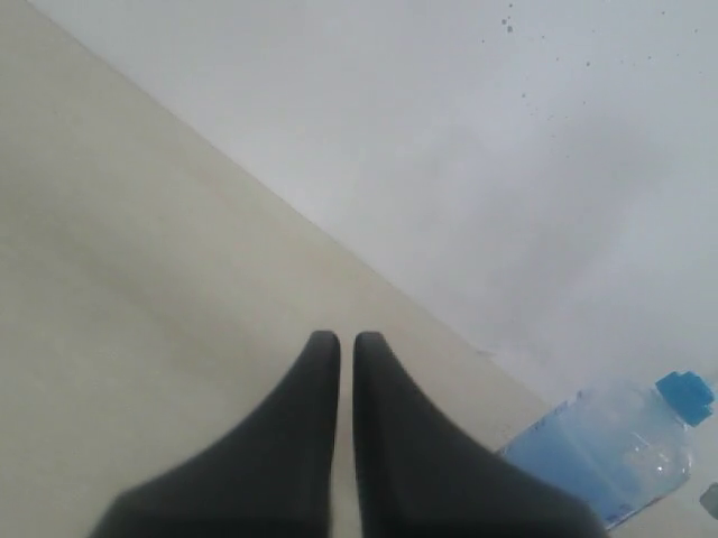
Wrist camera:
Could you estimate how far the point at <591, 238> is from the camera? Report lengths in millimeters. Roughly 678 mm from the viewpoint.
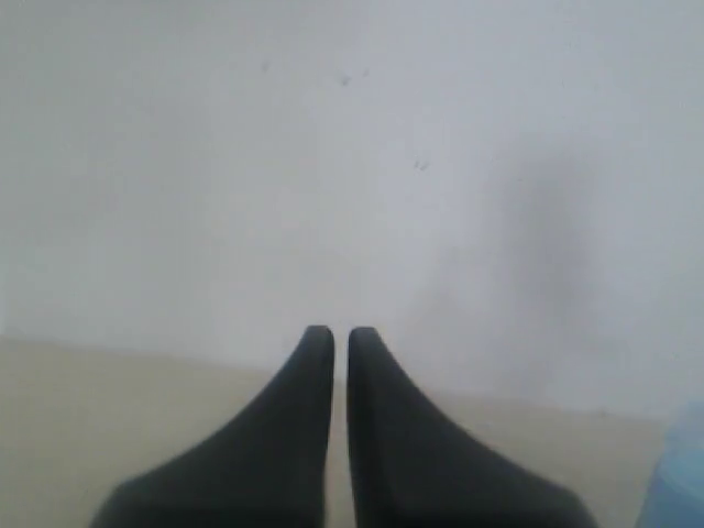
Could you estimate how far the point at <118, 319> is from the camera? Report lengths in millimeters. Roughly 774 mm from the viewpoint.
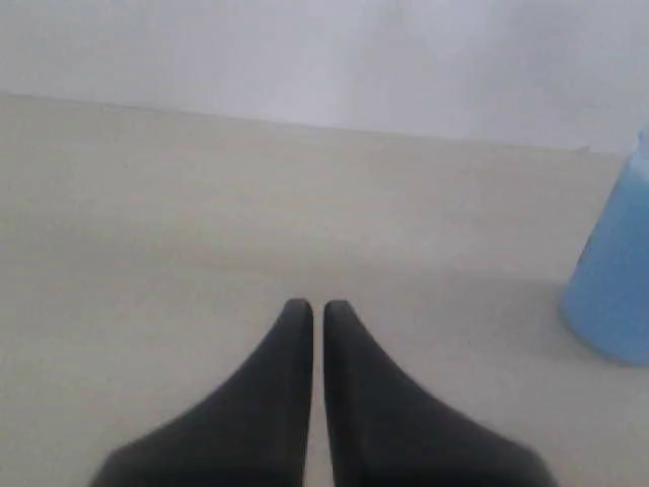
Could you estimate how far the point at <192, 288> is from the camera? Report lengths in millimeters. Roughly 406 mm from the viewpoint.
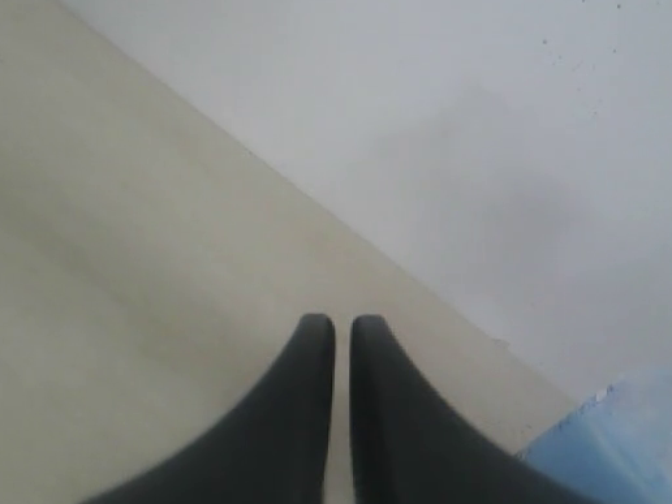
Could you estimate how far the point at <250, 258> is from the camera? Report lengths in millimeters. Roughly 558 mm from the viewpoint.
